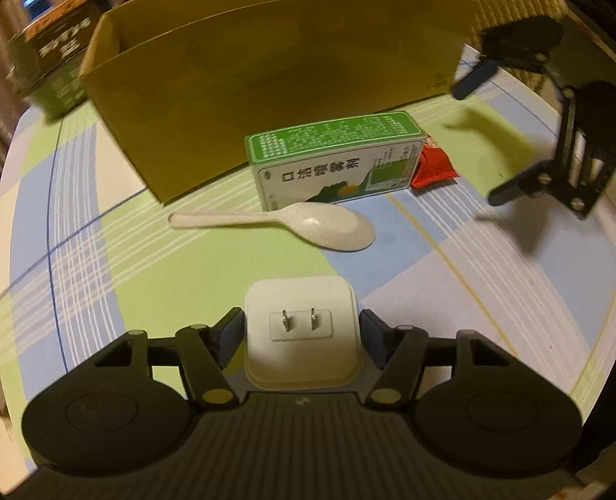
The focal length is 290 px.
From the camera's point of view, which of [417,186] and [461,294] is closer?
[461,294]

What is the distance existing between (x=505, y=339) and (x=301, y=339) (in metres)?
0.14

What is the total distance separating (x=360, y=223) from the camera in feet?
0.61

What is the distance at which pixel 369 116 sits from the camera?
17.4 cm

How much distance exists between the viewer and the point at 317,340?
0.13 meters

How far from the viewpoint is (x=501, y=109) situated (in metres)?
0.27

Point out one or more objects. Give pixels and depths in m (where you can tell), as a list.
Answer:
- open cardboard box [269, 89]: 0.174 m
- white plug adapter [302, 332]: 0.131 m
- white spoon [308, 225]: 0.181 m
- green tin [50, 77]
- plaid tablecloth [96, 230]: 0.205 m
- red snack packet [432, 165]: 0.200 m

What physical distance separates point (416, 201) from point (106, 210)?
0.26 metres

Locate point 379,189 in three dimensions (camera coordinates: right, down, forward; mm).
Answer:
(57, -41, 207)

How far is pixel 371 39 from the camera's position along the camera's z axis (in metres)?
0.17

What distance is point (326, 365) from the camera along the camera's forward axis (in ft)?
0.41

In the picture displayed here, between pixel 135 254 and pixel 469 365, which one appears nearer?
pixel 469 365

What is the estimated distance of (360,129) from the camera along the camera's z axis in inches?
6.60

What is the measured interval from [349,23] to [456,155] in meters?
0.15

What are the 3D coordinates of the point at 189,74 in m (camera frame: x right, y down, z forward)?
(-0.065, -0.098, 0.134)

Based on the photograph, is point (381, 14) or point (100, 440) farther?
point (381, 14)

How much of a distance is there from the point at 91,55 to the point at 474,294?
302 mm

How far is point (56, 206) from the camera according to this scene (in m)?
0.22
